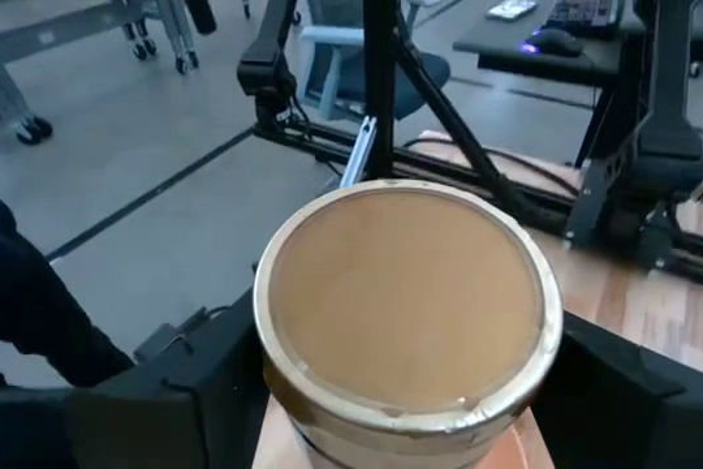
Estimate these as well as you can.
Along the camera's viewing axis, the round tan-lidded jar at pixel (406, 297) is 3.4 inches out.
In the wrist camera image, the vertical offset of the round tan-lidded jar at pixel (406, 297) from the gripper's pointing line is 0.6 inches up.
